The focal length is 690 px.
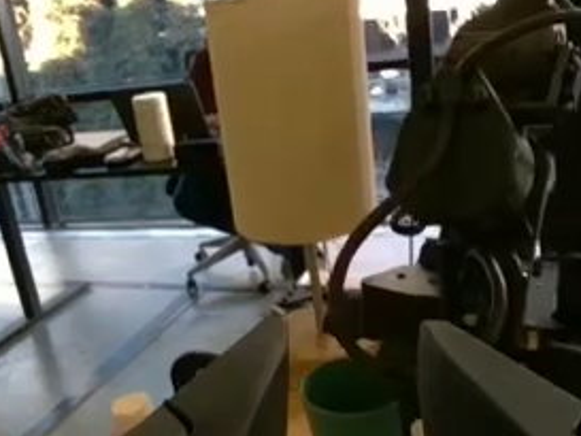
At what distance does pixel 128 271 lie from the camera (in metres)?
3.64

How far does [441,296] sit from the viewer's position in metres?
0.35

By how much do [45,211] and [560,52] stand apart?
432.5cm

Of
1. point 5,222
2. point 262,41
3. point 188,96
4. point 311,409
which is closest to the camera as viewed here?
point 311,409

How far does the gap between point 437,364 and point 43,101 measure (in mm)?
2983

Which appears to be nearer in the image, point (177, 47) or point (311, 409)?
point (311, 409)

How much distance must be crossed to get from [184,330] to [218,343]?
0.22 meters

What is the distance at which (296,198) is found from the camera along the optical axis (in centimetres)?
69.3

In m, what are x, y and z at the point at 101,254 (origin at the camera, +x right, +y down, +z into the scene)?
(-1.090, 0.209, 3.951)

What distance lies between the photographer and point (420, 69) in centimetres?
129.3

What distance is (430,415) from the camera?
0.314ft

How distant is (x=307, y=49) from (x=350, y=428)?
0.34 m

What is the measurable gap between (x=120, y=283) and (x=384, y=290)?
128.71 inches

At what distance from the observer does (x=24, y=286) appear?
310.1 centimetres

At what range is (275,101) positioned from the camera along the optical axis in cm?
66.5

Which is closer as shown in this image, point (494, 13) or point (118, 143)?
point (494, 13)

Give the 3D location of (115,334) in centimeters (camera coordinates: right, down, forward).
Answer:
(-74.7, 50.1, 293.2)

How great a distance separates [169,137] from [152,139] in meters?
0.06

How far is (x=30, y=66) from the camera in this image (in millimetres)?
4094

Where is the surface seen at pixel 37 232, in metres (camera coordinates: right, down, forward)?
(-1.655, 0.098, 4.483)

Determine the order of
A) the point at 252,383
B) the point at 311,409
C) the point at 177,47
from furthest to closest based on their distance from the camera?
the point at 177,47 > the point at 311,409 > the point at 252,383

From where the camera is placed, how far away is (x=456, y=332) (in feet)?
0.32

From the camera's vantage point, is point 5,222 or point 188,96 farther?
point 5,222
